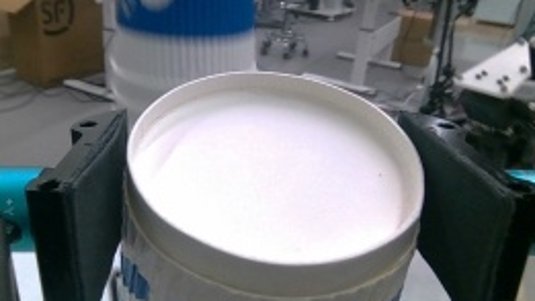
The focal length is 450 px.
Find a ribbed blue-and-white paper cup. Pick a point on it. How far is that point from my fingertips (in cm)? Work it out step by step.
Where the fingertips would meet: pixel (259, 166), depth ≈ 11.4 cm
Ribbed blue-and-white paper cup: pixel (277, 175), depth ≈ 9.1 cm
Ahead = object depth - fingertip depth = 9.1 - 11.4 = -2.3 cm
Right of the fingertips ≈ 0.2 cm
Down from the fingertips ≈ 0.0 cm
Total distance = √(ahead² + right² + down²) = √((-2.3)² + 0.2² + 0.0²) = 2.3 cm
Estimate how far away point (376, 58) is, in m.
3.53
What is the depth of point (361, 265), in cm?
7.2
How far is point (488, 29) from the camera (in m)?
4.97
